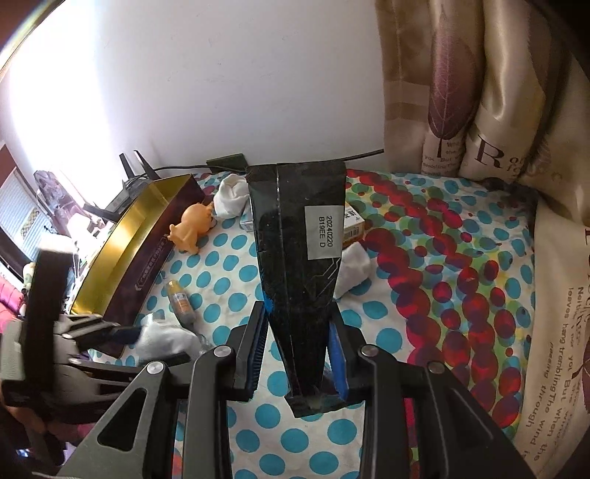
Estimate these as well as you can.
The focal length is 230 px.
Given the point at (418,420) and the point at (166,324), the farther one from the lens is the point at (166,324).
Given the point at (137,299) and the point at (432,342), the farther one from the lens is the point at (137,299).
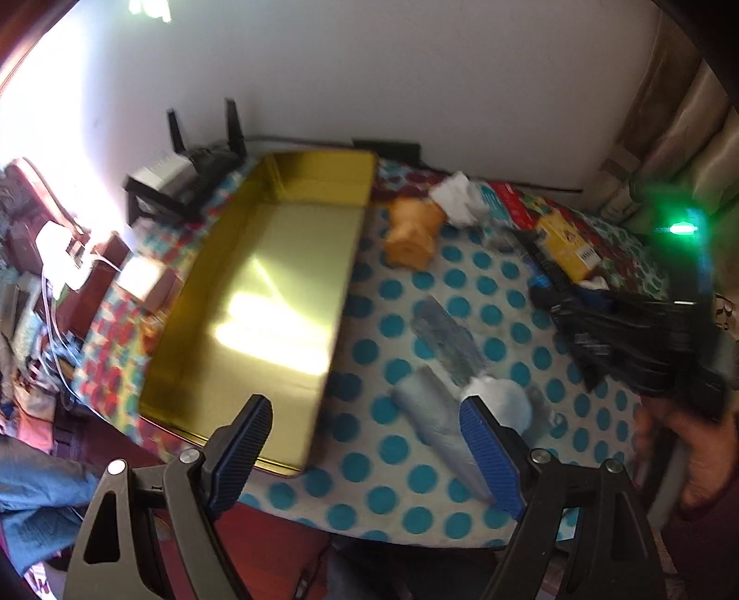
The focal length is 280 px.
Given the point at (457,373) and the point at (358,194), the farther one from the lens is the point at (358,194).
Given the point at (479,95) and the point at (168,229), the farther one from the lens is the point at (168,229).
